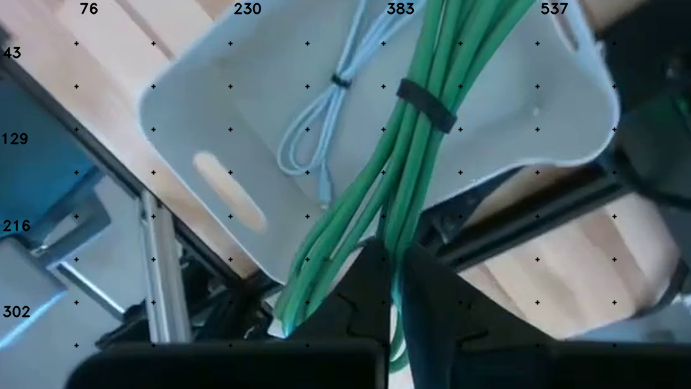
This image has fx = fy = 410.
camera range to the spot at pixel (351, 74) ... 25cm
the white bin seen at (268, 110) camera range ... 27cm
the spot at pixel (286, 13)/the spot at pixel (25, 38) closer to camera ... The spot at pixel (286, 13)
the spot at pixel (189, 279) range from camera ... 33cm
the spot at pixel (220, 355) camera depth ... 4cm
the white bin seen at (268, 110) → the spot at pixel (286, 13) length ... 6cm
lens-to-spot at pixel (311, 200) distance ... 30cm
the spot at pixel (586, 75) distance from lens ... 18cm
